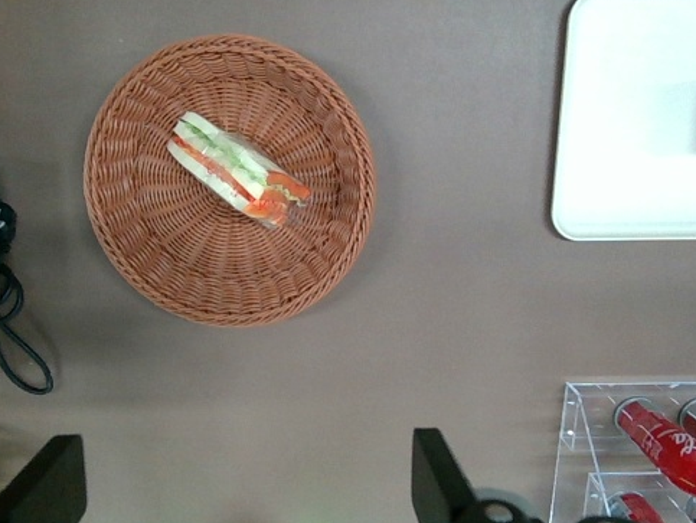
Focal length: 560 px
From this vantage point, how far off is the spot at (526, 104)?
~60.7 centimeters

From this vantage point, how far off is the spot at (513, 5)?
~58.1 centimeters

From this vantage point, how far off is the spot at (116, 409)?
~67.7 centimeters

